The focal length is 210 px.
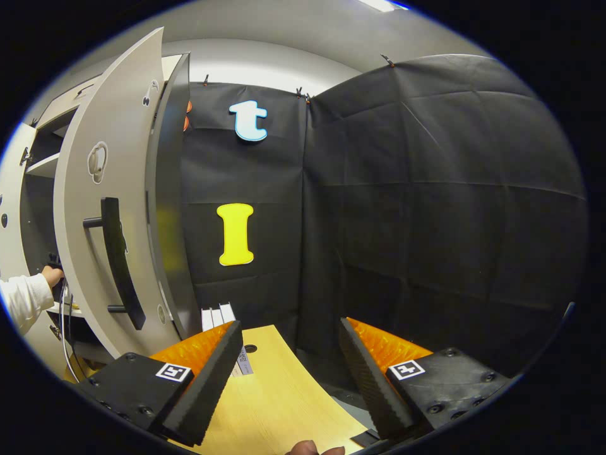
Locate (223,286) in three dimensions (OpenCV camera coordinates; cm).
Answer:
(-40.8, 34.8, 95.2)

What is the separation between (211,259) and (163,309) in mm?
611

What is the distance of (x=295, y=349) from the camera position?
126.9cm

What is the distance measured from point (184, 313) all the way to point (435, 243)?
2.550ft

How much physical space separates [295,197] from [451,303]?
0.962 m

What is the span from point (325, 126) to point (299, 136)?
0.183 meters

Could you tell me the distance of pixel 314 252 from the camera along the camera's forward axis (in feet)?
3.653

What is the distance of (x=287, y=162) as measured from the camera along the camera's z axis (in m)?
1.088

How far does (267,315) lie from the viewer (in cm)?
111.2

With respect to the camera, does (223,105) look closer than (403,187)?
No

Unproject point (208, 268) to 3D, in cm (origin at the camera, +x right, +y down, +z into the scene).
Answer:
(-46.2, 23.1, 90.1)

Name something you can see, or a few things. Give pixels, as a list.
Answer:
- worktop (275, 404)
- white sleeve (24, 300)

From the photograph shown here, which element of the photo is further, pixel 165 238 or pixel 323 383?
pixel 323 383

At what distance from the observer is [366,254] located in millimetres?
814

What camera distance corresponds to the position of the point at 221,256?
36.67 inches

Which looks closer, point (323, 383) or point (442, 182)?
point (442, 182)

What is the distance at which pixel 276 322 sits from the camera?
115.5 cm

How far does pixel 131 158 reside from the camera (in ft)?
0.737
